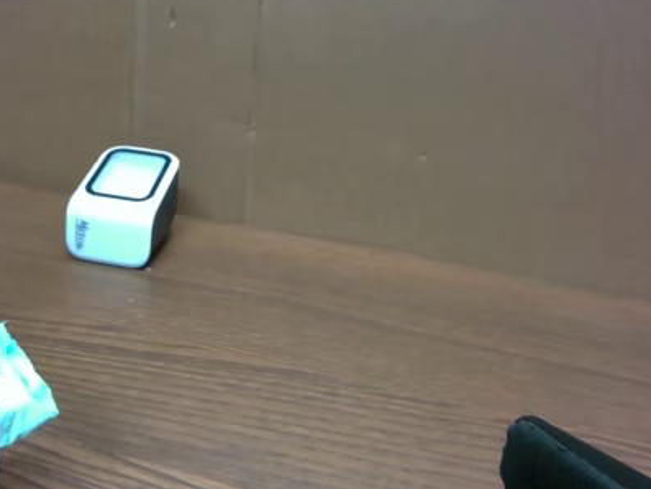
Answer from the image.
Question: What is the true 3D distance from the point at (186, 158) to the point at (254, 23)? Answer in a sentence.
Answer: The distance separating the point at (186, 158) and the point at (254, 23) is roughly 17.3 cm.

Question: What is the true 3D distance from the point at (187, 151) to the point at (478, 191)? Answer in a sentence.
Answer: The distance separating the point at (187, 151) and the point at (478, 191) is roughly 33.1 cm.

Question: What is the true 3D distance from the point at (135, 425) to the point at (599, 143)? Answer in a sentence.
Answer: The distance separating the point at (135, 425) and the point at (599, 143) is roughly 50.4 cm.

